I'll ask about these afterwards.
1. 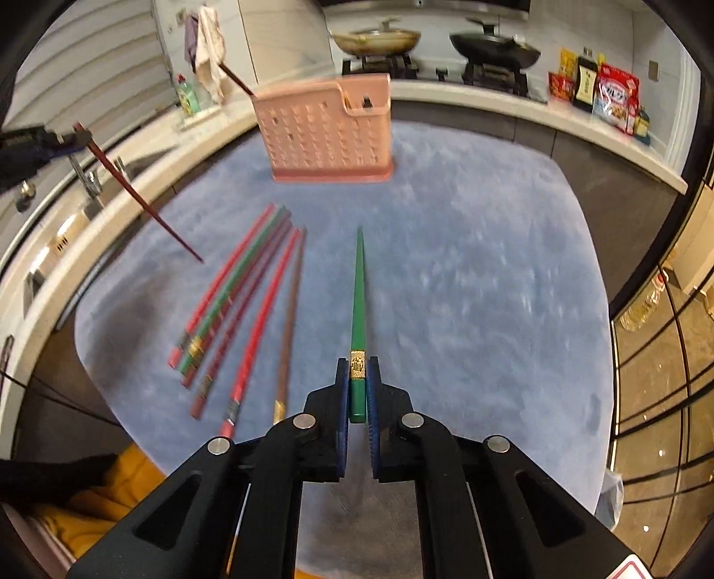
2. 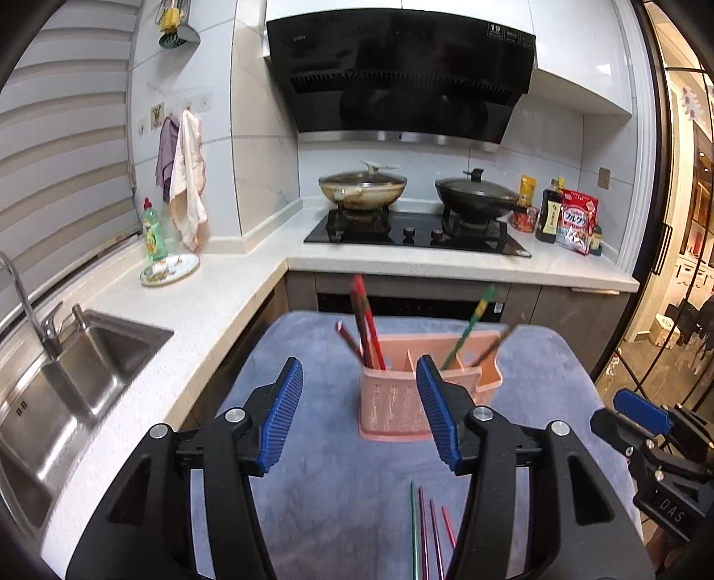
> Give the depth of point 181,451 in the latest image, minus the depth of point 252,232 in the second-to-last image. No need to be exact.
-261 mm.
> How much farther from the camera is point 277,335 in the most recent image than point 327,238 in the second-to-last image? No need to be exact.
252 mm.
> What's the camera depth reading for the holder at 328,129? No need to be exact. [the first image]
307 mm.
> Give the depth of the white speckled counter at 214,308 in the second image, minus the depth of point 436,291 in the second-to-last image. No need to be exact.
291 mm.
